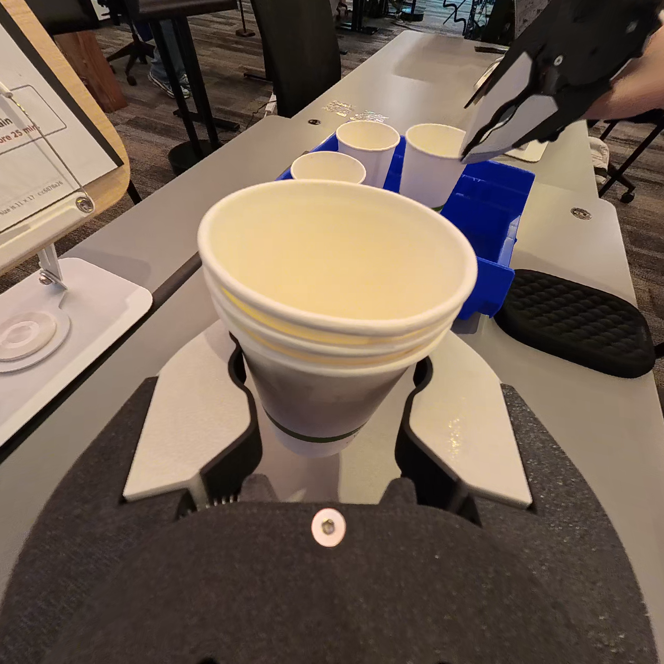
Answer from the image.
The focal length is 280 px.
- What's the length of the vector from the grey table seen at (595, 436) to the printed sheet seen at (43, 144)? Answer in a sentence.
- From the grey table seen at (595, 436) to the printed sheet seen at (43, 144) it is 22.0in.
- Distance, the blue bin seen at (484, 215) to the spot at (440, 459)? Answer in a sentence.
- In the real scene, the blue bin seen at (484, 215) and the spot at (440, 459) are separated by 18.7in, point to point.
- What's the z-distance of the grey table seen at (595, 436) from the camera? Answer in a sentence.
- The scene depth at the grey table seen at (595, 436) is 11.4in.
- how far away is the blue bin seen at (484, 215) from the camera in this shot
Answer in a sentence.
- Along the camera's viewing axis, the blue bin seen at (484, 215) is 17.1in out.
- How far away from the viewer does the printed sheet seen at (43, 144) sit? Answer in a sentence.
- Looking through the camera, the printed sheet seen at (43, 144) is about 8.4in away.
